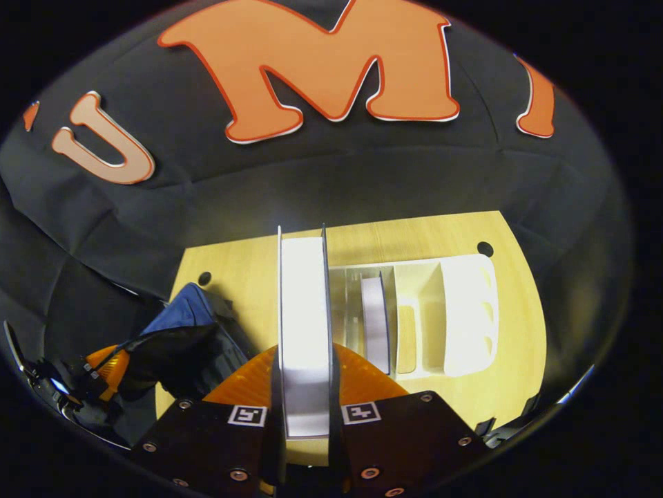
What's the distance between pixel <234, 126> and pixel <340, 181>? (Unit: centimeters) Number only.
23.8
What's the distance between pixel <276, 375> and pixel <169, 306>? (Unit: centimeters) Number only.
51.5
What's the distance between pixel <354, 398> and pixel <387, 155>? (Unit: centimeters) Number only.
39.3
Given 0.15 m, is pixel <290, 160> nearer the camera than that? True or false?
False
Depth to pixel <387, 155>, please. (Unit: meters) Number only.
0.356
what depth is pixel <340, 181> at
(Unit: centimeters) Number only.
42.8
